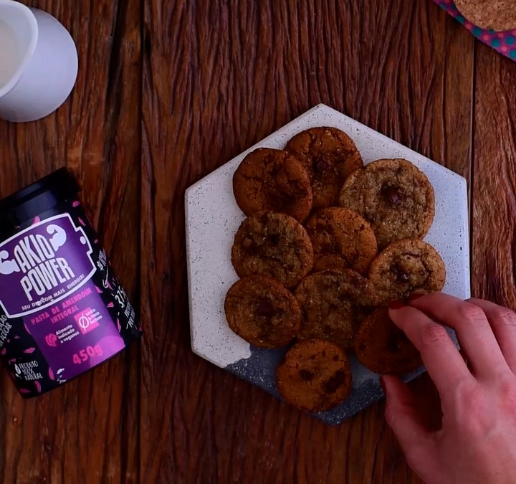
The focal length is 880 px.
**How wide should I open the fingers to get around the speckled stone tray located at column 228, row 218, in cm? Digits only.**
19.7

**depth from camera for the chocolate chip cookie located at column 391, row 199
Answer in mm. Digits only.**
601

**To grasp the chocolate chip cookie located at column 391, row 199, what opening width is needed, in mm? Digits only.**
64

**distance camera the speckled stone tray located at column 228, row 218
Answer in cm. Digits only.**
62.0

